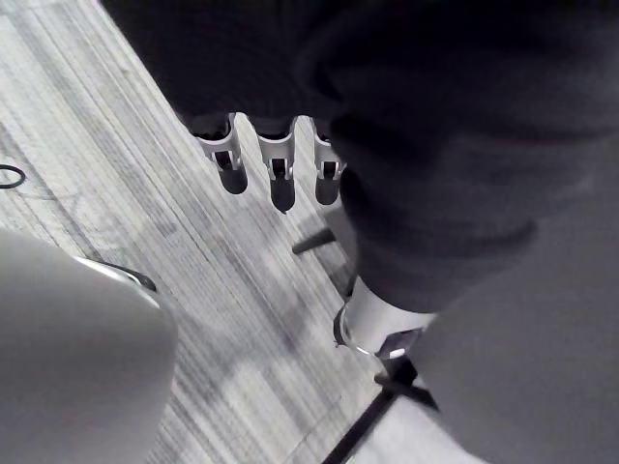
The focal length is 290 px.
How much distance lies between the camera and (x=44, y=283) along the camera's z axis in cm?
12.7

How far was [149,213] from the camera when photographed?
57.3 centimetres

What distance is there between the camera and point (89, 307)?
0.14 meters

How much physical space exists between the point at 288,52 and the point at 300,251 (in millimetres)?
655

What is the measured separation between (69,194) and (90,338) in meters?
0.54

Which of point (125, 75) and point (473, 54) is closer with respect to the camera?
point (473, 54)

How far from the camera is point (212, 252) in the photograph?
2.012 ft

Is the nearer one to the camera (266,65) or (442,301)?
(266,65)

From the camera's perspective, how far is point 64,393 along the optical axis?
0.13m

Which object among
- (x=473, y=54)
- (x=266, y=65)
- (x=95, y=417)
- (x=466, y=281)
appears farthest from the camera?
(x=95, y=417)

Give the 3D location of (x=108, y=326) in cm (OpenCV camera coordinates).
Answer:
(-10.1, 4.1, 14.2)

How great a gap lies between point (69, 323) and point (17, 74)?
67.4 cm

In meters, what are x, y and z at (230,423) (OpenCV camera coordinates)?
(-0.178, 0.372, 0.601)

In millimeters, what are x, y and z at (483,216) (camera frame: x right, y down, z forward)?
(40, -6, 71)

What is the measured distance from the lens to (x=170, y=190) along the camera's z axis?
23.40 inches

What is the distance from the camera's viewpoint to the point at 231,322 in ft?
2.02

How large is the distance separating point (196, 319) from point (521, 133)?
62.8 cm

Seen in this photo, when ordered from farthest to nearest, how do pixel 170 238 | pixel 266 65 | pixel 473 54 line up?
pixel 170 238 > pixel 266 65 > pixel 473 54

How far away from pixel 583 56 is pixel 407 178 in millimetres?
33

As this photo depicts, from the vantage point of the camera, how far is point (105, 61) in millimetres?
583

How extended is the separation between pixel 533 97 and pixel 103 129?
0.71 meters

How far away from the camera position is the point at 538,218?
77 mm

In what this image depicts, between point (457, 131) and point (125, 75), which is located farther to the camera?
point (125, 75)
